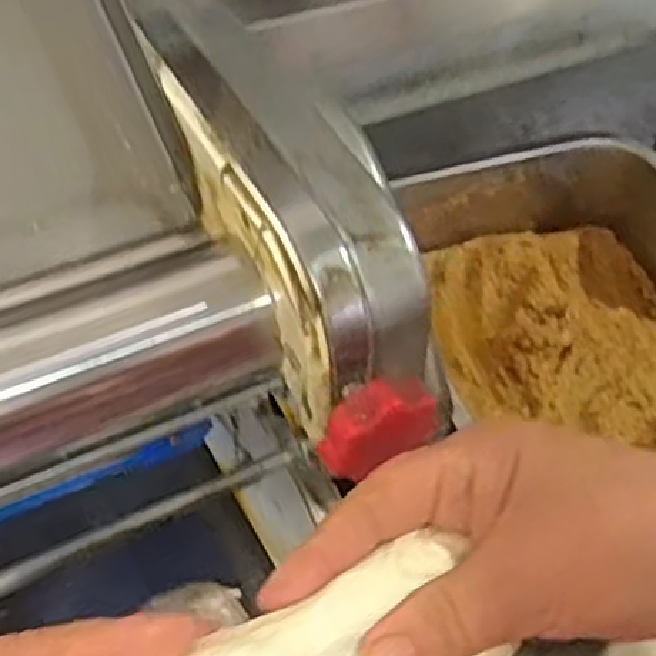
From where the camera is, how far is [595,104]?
1002mm

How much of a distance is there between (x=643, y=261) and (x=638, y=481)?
1.721 ft

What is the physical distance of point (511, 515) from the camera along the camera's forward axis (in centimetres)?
24.6

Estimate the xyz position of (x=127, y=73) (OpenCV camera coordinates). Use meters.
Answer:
(-0.089, -0.114, 0.414)

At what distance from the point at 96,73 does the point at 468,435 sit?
0.832 ft

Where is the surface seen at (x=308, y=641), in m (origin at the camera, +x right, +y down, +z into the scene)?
(-0.005, 0.087, 0.247)

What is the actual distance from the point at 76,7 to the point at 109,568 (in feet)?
1.203

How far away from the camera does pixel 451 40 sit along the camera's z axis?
3.305 ft

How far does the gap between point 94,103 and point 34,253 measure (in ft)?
0.241

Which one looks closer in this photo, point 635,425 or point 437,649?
point 437,649

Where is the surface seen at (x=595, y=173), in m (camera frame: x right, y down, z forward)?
(0.223, -0.127, 0.739)

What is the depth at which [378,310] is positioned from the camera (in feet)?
1.079

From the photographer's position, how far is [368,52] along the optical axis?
39.54 inches

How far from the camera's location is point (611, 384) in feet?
2.012

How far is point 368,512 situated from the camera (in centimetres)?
25.8

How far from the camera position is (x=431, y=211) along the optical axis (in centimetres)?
70.3

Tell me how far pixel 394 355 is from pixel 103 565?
13.72 inches

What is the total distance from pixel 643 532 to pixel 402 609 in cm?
6.9

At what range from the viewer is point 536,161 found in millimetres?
714
